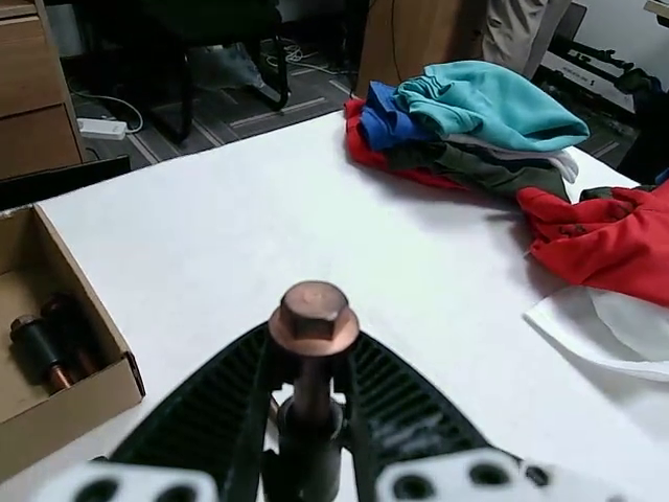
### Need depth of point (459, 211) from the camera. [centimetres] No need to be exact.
Roughly 42 cm.

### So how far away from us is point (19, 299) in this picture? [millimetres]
Roughly 304 mm.

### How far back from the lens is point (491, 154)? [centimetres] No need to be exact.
Roughly 44 cm.

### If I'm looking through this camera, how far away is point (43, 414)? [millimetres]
Roughly 242 mm.

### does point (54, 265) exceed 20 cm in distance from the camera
Yes.

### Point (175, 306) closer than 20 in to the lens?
Yes.

